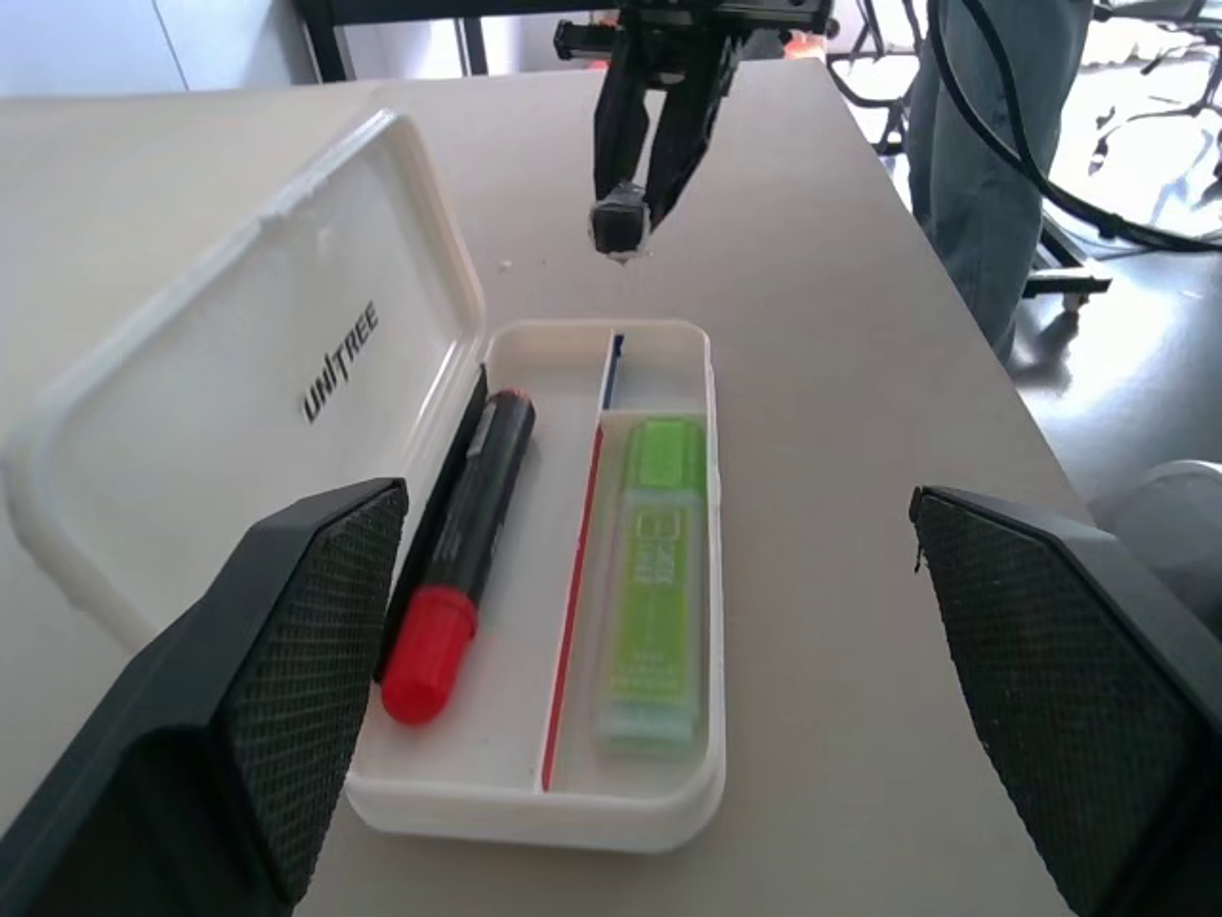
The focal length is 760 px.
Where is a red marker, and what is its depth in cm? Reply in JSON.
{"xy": [440, 629], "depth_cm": 18.0}
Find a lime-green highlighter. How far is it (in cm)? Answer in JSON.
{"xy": [655, 629], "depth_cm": 18.1}
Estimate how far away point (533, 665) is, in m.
0.194
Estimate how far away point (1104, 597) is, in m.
0.066
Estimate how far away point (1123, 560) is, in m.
0.071
